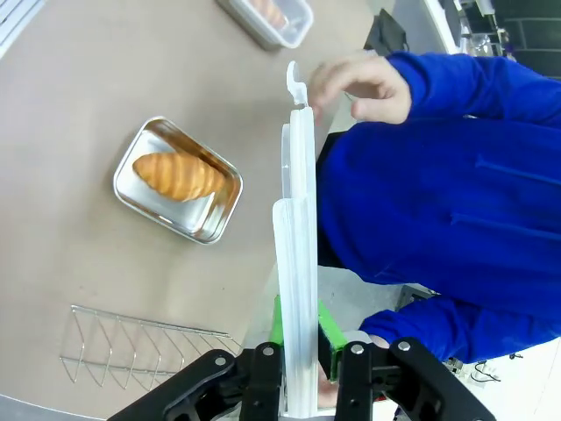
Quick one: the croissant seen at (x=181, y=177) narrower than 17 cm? yes
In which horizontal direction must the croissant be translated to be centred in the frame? right
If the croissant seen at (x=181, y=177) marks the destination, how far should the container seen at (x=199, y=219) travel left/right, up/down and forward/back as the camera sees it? left: 0.7 cm; up: 6.0 cm; back: 7.4 cm
